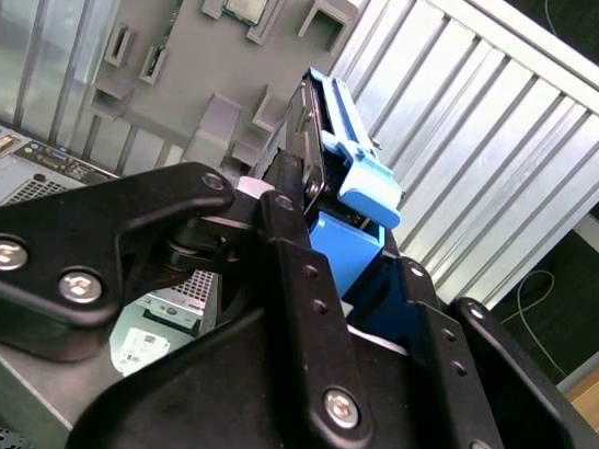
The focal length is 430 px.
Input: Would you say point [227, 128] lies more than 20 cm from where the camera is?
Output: Yes
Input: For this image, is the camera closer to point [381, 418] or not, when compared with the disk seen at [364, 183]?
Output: Yes
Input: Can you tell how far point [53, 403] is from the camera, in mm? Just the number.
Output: 61
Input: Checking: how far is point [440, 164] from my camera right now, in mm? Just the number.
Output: 512
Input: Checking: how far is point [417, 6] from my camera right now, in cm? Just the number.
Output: 42.9
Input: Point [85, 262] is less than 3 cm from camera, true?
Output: No
